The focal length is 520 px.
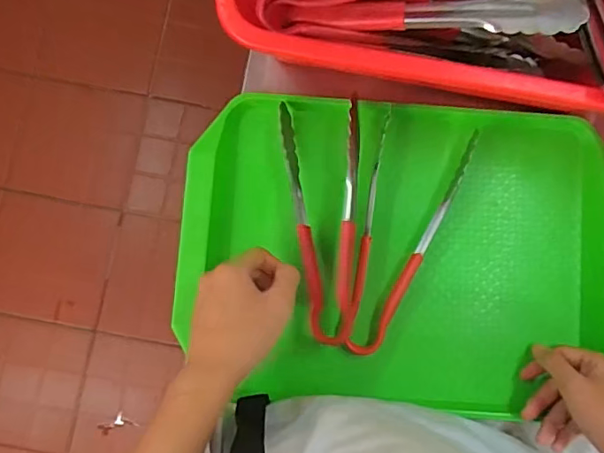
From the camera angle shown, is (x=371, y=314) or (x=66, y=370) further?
(x=66, y=370)

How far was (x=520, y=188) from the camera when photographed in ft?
1.65

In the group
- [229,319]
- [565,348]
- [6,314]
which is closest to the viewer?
[229,319]

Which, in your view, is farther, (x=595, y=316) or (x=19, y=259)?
(x=19, y=259)

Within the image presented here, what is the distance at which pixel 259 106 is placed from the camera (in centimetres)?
52.1

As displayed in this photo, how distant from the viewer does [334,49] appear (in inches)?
17.64

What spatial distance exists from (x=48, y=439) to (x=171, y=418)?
3.615 ft

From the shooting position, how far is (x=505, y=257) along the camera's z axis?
1.661 ft

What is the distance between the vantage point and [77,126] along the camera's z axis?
1.33m

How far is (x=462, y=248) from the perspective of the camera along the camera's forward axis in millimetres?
510

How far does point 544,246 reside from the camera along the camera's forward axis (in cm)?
50.2

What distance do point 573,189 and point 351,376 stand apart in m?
0.28

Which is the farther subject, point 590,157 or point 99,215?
point 99,215

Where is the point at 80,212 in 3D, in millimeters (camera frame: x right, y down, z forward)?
(-543, -34, 1311)

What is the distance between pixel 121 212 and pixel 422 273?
0.98 m

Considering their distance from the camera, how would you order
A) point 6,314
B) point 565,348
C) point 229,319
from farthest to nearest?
point 6,314 → point 565,348 → point 229,319

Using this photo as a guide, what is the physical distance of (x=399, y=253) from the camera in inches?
20.23

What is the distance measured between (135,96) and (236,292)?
40.74 inches

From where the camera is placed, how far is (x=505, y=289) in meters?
0.50

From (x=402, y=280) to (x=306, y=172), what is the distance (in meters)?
0.14

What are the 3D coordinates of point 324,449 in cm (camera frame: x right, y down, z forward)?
(1.6, 14.9, 34.9)

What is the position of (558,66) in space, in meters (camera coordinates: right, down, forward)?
(0.238, -0.148, 0.473)

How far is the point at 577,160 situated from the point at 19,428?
128.8 centimetres
